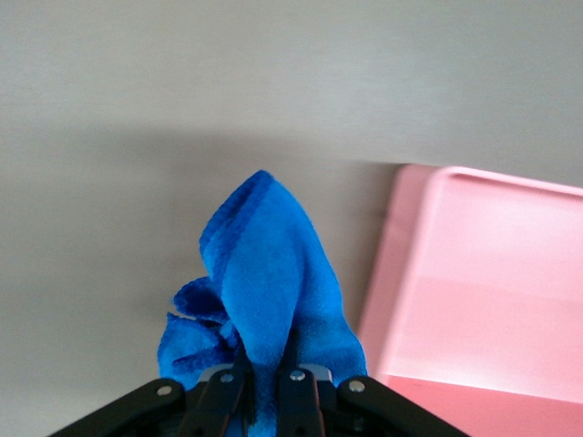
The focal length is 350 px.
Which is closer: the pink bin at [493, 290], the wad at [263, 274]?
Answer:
The wad.
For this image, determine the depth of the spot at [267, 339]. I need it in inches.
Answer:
5.0 inches.
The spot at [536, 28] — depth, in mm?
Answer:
283 millimetres.
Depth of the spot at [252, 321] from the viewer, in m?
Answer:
0.128 metres.
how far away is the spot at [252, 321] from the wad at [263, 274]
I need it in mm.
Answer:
18 millimetres.
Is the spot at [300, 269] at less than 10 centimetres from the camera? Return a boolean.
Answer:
False
